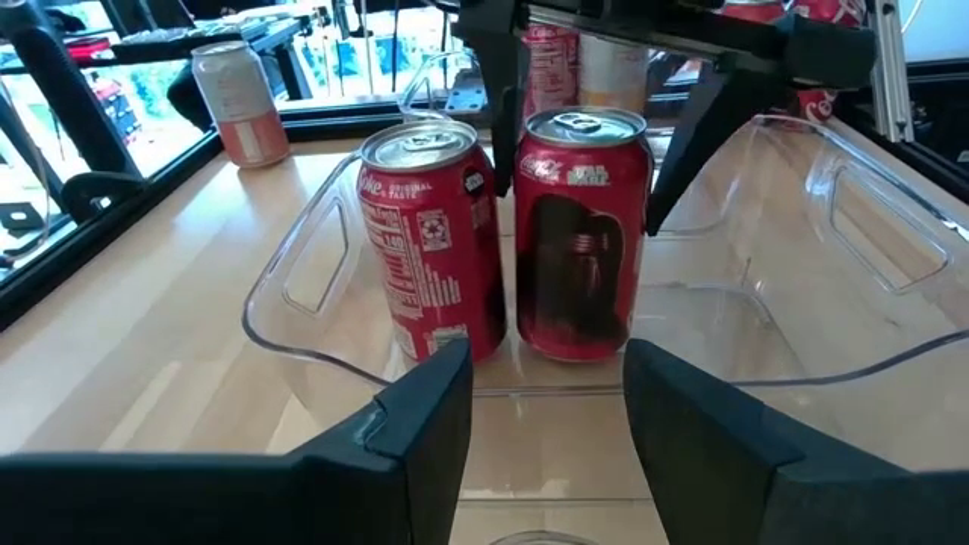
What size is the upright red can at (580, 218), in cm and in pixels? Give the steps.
Real span ≈ 12.2 cm
Edges: (574, 361), (586, 107)
Span in the image = √((586 − 574)² + (361 − 107)²) = 254 px
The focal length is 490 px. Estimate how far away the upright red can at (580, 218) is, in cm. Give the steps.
Depth = focal length × real span / span in the image = 490 × 12.2 / 254 = 23.5 cm
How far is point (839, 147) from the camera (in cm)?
45.1
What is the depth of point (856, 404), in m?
0.239
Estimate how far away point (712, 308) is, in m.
0.303
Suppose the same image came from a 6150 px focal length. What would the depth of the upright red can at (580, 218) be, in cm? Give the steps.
Depth = focal length × real span / span in the image = 6150 × 12.2 / 254 = 295.4 cm
